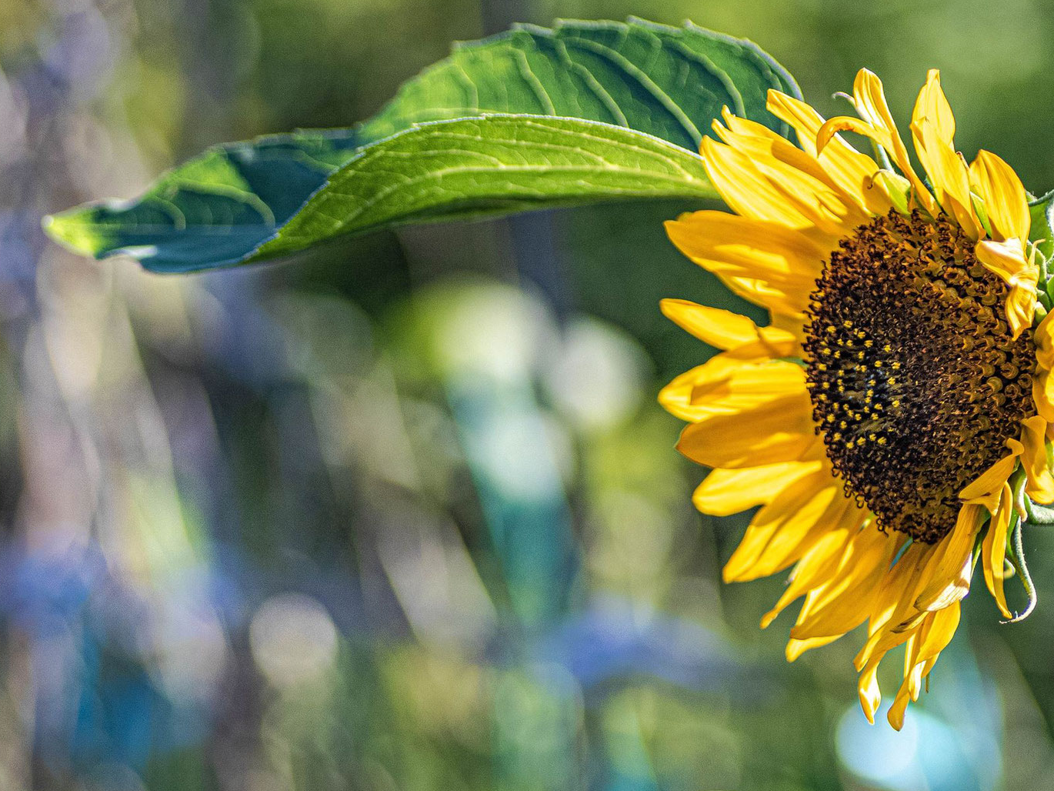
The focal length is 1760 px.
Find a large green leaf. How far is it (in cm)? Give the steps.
Position in the image: (462, 84)
Edge pixels: (52, 235), (777, 65)
Size in pixels = √((777 − 52)² + (235 − 65)²) = 745 px
Real size ≈ 16.5 cm
Distance from the camera = focal length × real size / size in pixels = 1760 × 16.5 / 745 = 39.0 cm
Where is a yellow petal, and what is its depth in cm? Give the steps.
Position in the image: (942, 153)
Edge pixels: (925, 77), (971, 235)
Size in pixels = √((971 − 925)² + (235 − 77)²) = 165 px
Real size ≈ 3.5 cm
Distance from the camera = focal length × real size / size in pixels = 1760 × 3.5 / 165 = 37.3 cm
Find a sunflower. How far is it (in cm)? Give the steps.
Position in the image: (873, 373)
Edge pixels: (855, 80), (902, 718)
Size in pixels = √((902 − 855)² + (718 − 80)²) = 640 px
Real size ≈ 15.0 cm
Distance from the camera = focal length × real size / size in pixels = 1760 × 15.0 / 640 = 41.2 cm
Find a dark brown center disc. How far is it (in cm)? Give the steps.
Position in the image: (915, 368)
Edge pixels: (905, 214), (927, 542)
Size in pixels = √((927 − 905)² + (542 − 214)²) = 329 px
Real size ≈ 7.7 cm
Distance from the camera = focal length × real size / size in pixels = 1760 × 7.7 / 329 = 41.2 cm
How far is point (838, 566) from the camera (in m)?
0.428
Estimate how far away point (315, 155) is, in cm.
39.3
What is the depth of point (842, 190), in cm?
40.9
